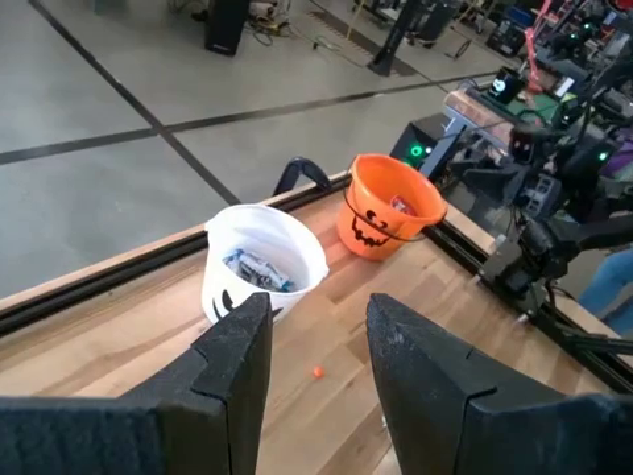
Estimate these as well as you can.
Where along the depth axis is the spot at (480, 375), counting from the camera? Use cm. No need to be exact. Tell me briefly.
Looks like 7 centimeters.
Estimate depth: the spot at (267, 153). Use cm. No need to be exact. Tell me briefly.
Its depth is about 256 centimeters.
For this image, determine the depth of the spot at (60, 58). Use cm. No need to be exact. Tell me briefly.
Depth: 241 centimeters.
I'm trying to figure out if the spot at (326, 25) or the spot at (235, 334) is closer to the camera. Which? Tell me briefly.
I'd say the spot at (235, 334).
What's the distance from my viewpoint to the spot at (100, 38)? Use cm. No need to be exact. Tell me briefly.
About 276 centimeters.
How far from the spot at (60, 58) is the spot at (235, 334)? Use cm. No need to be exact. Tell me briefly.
About 297 centimeters, straight-line.
